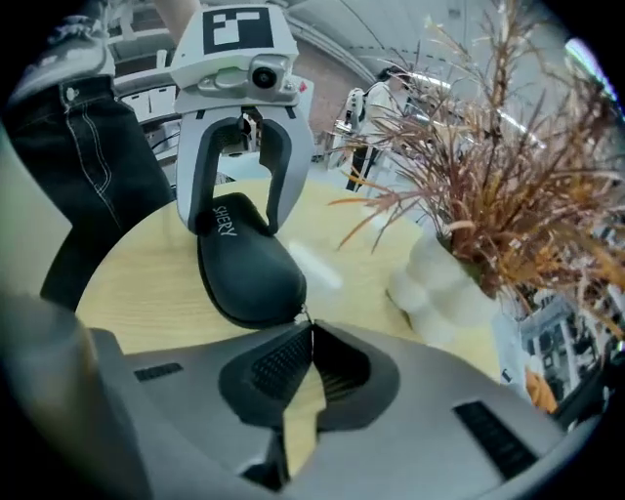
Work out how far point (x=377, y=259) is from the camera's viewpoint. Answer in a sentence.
It's roughly 7.4 inches from the lens.
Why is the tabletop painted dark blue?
The tabletop isn't dark blue; it is a light wood colour.
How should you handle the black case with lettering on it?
Grip it gently, without crushing it
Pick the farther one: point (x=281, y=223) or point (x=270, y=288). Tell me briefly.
point (x=281, y=223)
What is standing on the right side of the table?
A potted plant in a white vase
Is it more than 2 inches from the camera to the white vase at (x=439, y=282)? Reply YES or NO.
YES.
